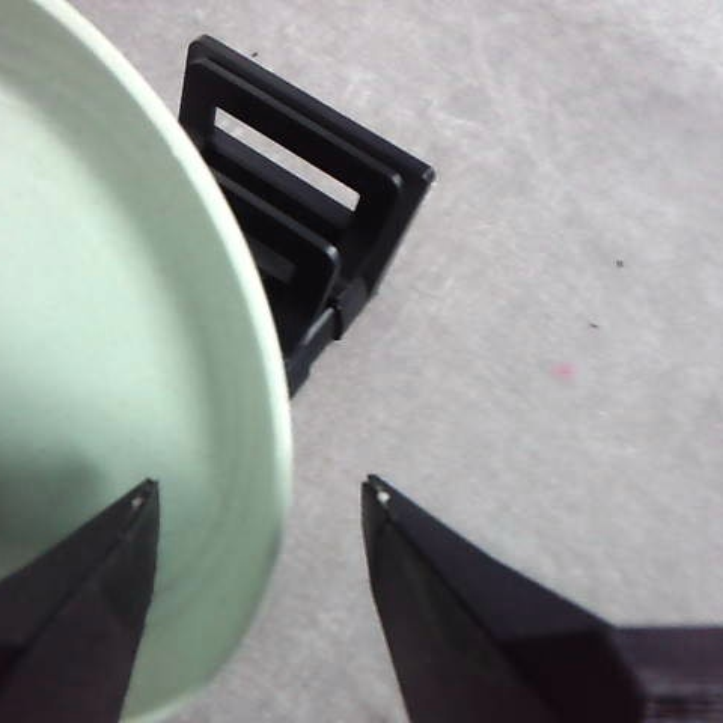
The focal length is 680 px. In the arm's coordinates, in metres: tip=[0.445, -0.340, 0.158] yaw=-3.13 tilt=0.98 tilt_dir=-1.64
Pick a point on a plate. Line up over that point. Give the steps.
Plate: pixel (24, 327)
Going straight down, the gripper lands at: (261, 501)
Error right in the picture ≈ -0.055 m
Error up in the picture ≈ 0.046 m
Picture right, in the arm's axes = (cos(yaw), sin(yaw)) = (cos(-3.13), sin(-3.13)) = (-1.000, -0.012)
Picture up, in the arm's axes = (-sin(yaw), cos(yaw)) = (0.012, -1.000)
Move = error right × picture right + error up × picture up = -0.055 × (-1.000, -0.012) + 0.046 × (0.012, -1.000) = (0.056, -0.045) m
Goal = tip + move = (0.445, -0.340) + (0.056, -0.045) = (0.501, -0.385) m
Distance to move = √(0.056² + (-0.045)²) = 0.072 m
Lined up to begin with (within 0.02 m)? 0.072 ≥ 0.02, so no
